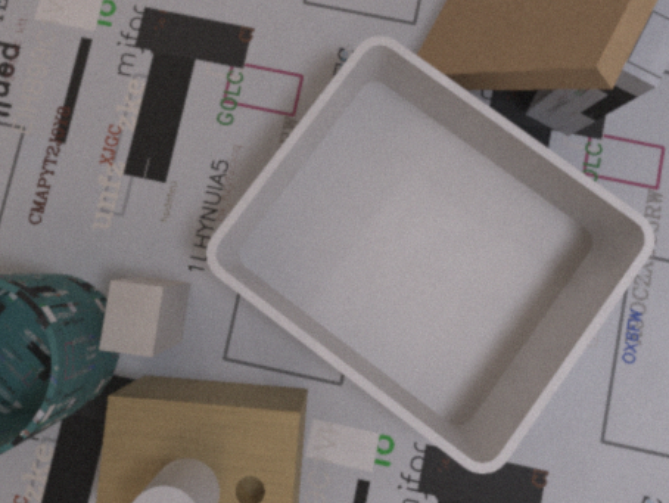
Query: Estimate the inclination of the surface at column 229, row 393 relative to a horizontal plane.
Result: 90 degrees
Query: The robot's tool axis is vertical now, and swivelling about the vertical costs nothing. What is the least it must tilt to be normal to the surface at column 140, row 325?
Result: 0 degrees
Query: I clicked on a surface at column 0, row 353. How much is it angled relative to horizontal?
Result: 0 degrees
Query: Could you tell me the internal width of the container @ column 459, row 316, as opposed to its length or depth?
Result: 14.7 cm
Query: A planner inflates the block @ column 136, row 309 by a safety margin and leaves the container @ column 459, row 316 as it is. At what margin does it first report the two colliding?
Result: 3.1 cm
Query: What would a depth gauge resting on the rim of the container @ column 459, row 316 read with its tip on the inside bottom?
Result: 5.4 cm
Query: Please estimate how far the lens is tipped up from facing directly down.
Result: 2 degrees
